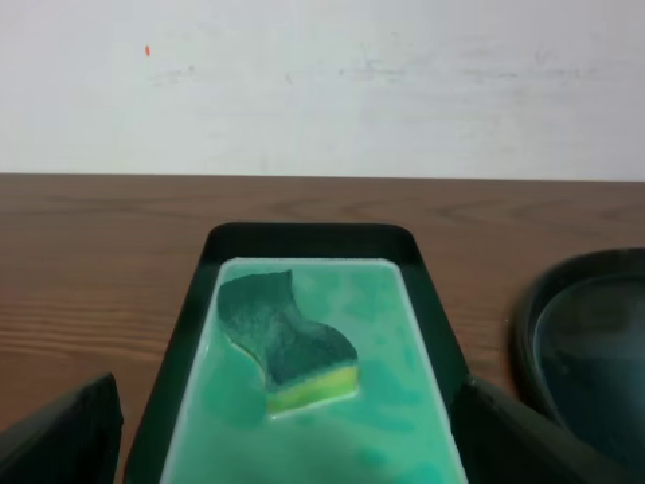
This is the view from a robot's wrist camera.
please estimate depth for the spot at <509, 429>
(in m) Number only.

0.07

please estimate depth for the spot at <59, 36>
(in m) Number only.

0.51

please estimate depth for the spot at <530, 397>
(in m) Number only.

0.30

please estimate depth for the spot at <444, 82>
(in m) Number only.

0.55

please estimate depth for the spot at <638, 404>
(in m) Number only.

0.30

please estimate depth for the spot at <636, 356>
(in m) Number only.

0.33

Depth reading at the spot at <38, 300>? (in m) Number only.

0.36

